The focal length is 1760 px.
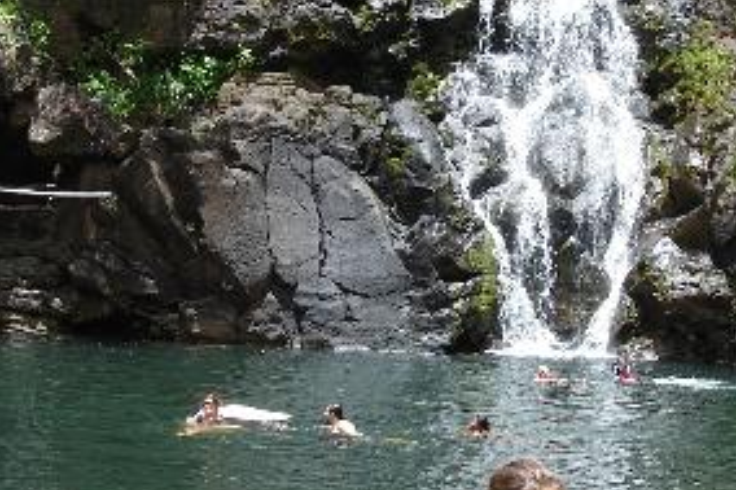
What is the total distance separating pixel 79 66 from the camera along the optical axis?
37.4 metres

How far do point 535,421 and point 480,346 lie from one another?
938 centimetres

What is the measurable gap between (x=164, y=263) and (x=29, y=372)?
6.02m

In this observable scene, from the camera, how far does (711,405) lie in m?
26.3

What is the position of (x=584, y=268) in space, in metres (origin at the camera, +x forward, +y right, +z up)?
(33.68, 4.14, -0.45)

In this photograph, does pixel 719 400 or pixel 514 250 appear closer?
pixel 719 400

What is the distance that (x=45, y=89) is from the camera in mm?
35997

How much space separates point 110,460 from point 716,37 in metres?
19.0

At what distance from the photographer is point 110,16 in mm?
38140

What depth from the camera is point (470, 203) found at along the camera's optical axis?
34.4 m

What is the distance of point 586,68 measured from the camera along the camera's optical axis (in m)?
36.1

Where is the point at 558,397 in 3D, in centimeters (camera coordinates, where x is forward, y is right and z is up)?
(2631, 284, -228)

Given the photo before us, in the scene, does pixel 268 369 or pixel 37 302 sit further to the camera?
pixel 37 302

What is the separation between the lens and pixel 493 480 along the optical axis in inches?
229

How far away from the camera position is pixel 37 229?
3624 cm

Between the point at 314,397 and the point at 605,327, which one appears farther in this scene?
the point at 605,327

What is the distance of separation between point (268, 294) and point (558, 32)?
834 centimetres

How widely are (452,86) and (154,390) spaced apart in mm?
11776

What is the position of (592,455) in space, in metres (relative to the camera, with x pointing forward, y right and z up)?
(21.71, 2.76, -2.58)

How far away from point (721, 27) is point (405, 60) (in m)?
6.58

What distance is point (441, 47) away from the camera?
1447 inches
